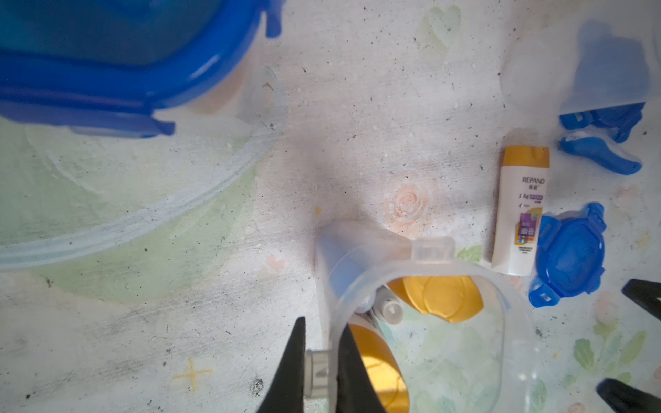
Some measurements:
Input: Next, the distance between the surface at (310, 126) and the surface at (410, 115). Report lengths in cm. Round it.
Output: It's about 9 cm.
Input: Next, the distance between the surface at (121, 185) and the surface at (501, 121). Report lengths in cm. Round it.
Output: It's about 35 cm.
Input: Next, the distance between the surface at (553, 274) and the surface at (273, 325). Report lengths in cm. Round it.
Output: It's about 31 cm.
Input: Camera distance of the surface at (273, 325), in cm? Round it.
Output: The depth is 21 cm.
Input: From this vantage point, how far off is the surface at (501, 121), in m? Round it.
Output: Roughly 0.23 m.
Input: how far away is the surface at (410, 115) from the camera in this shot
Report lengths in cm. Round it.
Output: The surface at (410, 115) sits about 21 cm away.
